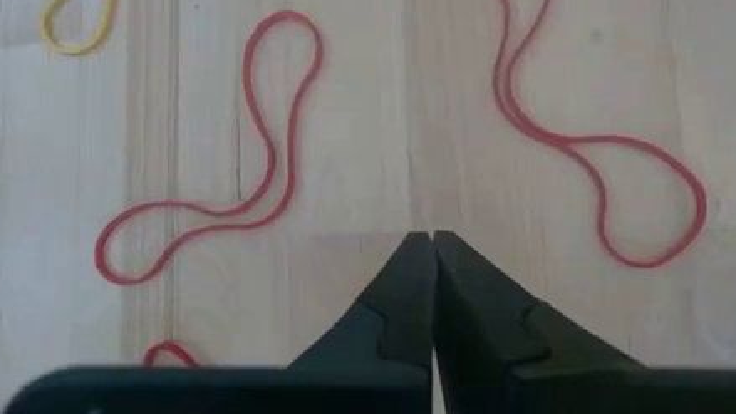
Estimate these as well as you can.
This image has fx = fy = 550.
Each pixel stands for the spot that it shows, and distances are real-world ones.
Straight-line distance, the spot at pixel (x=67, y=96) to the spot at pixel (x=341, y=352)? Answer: 0.21 m.
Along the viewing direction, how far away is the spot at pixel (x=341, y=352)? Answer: 0.06 m.
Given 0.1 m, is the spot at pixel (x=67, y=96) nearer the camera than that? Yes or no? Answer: No.
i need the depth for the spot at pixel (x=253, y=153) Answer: 0.21 m.
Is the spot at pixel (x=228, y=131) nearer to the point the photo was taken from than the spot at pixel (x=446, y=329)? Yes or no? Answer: No.
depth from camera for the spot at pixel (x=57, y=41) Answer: 0.23 m.
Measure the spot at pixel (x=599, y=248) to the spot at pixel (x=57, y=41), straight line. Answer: 0.23 m.
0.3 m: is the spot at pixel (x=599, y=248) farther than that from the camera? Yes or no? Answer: No.
